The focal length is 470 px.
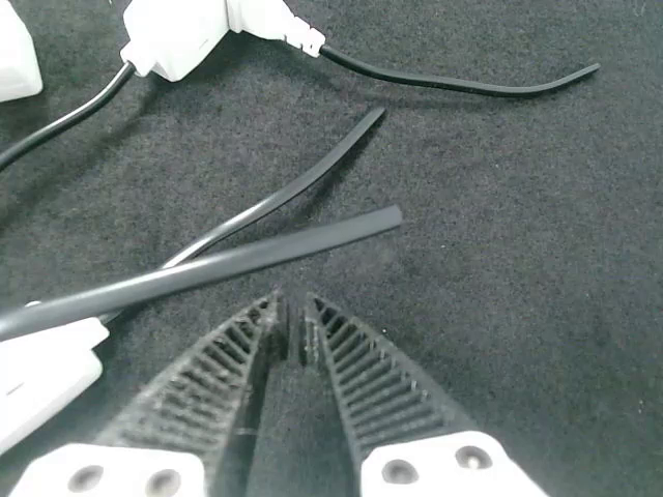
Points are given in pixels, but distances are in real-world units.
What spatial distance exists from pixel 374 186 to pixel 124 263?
92 millimetres

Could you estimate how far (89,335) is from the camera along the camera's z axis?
5.54 inches

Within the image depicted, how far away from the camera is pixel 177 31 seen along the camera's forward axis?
16.5 cm

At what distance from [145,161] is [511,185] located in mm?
137

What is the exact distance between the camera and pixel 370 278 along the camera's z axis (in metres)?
0.17

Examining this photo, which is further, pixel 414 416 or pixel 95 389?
pixel 95 389

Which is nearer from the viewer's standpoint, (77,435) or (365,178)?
(77,435)

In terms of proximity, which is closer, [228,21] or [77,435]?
[77,435]

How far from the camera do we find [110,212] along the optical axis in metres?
0.17

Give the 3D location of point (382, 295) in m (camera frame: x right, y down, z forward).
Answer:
(0.020, 0.019, 0.164)

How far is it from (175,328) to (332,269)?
0.183 feet

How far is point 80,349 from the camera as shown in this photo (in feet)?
0.45

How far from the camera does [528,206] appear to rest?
0.18m

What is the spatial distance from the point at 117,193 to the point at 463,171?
12.8 cm

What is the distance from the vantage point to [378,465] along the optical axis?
7.7 cm

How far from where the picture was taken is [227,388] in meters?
0.10

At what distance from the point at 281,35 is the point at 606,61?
5.52 inches

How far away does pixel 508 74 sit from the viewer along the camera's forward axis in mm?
197

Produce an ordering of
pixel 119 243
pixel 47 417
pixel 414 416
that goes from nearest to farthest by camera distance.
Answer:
pixel 414 416 → pixel 47 417 → pixel 119 243

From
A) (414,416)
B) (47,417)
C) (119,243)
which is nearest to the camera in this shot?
(414,416)

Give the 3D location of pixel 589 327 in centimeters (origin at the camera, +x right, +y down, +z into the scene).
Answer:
(9.3, 3.0, 16.7)

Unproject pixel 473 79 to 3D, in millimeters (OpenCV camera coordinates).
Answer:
(61, -67, 195)

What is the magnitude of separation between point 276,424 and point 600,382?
0.362 feet
